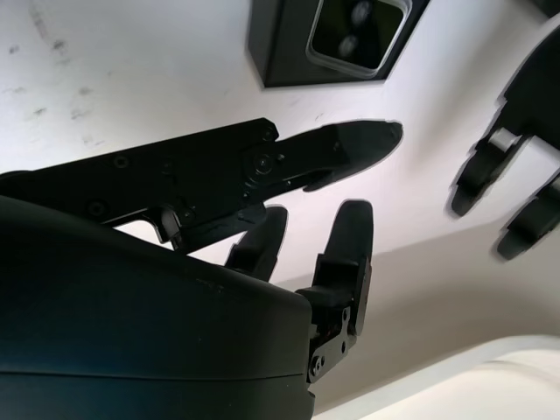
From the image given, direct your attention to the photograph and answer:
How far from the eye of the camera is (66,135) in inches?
8.80

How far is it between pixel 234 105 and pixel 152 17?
0.268ft

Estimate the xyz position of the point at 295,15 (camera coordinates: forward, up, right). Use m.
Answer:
(0.163, 0.093, 0.004)

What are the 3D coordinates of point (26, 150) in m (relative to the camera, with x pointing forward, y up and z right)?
(0.222, 0.040, -0.170)

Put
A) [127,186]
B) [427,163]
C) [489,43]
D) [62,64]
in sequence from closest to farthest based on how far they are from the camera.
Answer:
1. [127,186]
2. [62,64]
3. [489,43]
4. [427,163]

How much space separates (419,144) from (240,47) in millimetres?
249

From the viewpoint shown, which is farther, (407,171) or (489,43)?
(407,171)

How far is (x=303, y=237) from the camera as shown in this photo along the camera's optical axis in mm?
509

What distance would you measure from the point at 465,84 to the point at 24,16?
32.9 cm

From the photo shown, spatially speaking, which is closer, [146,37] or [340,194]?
[146,37]

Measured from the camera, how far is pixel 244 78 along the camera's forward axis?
0.23 m

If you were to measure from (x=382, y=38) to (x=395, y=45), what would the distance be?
1.2 cm

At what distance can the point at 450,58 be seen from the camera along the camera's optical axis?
27.9cm

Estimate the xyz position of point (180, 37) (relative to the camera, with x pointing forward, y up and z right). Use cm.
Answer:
(19.4, 9.9, -6.0)

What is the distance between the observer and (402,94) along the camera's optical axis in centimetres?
30.1

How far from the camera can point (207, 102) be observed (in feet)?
0.79

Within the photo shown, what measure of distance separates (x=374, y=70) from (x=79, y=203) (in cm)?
19.2

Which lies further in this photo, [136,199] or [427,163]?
[427,163]

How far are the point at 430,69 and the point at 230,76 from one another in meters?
0.17

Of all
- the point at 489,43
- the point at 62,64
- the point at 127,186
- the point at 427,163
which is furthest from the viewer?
the point at 427,163

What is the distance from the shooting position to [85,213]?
7.1 cm

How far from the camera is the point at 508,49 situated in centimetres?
29.3

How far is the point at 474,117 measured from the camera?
0.37m
